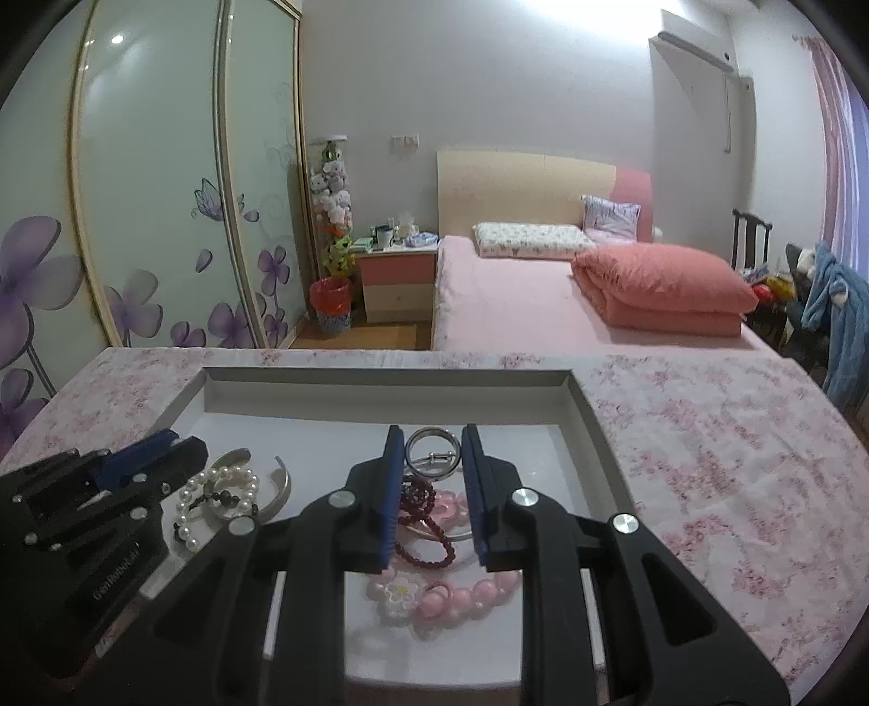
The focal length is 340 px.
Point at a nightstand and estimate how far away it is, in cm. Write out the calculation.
Location: (396, 275)
Edge pixels: (396, 245), (399, 321)
Apparent size = sqrt((399 - 396)**2 + (321 - 245)**2) = 76 px
Physical size ~ 45.6 cm
Distance from the camera = focal length * physical size / apparent size = 340 * 45.6 / 76 = 204.0 cm
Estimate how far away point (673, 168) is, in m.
1.652
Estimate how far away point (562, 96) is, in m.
1.528
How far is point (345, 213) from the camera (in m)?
1.851
